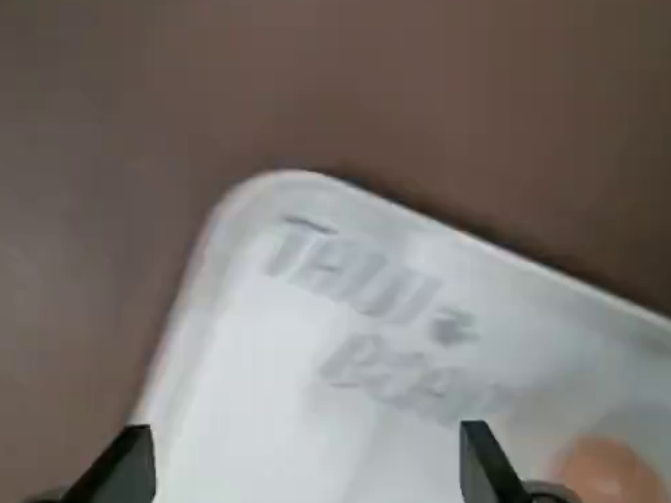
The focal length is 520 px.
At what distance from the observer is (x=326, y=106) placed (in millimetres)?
195

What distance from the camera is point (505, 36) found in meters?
0.19

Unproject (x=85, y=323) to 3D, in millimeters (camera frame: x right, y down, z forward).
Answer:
(-101, 29, 210)

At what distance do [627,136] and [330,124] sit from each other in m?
0.11

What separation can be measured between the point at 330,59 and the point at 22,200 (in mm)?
134

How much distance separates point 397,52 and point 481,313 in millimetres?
102

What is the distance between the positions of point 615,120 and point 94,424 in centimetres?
23.5

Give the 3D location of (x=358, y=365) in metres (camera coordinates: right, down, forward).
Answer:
(0.009, 0.044, 0.200)

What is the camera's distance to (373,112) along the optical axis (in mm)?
194

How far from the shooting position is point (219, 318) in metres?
0.20

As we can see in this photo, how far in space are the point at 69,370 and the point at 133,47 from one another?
5.17 inches

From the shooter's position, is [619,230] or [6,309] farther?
[6,309]

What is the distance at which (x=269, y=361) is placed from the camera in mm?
202

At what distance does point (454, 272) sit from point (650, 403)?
8.9 centimetres

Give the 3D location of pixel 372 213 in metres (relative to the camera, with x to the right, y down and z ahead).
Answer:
(0.014, -0.014, 0.192)

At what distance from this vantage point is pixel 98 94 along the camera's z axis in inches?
7.89

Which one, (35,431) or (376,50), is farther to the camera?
(35,431)

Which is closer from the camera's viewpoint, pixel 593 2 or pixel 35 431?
pixel 593 2

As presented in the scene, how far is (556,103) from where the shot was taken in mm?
189

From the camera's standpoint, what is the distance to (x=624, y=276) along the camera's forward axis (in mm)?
193

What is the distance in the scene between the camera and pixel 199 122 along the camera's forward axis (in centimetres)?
19.9
